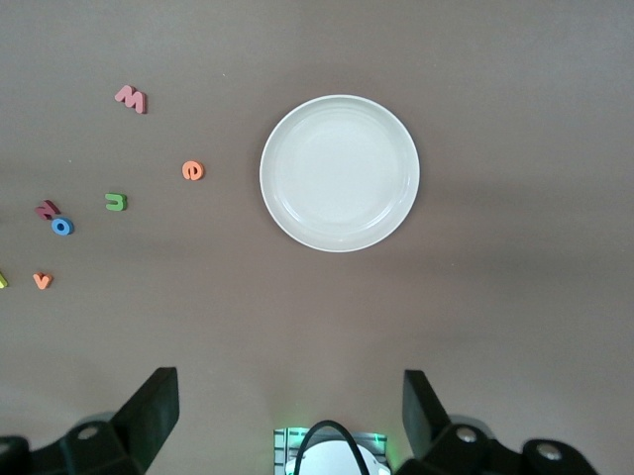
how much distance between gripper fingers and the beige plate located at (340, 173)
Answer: 36.4 cm
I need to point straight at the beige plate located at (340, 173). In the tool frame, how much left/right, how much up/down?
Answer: right 4.1 cm, then up 10.5 cm
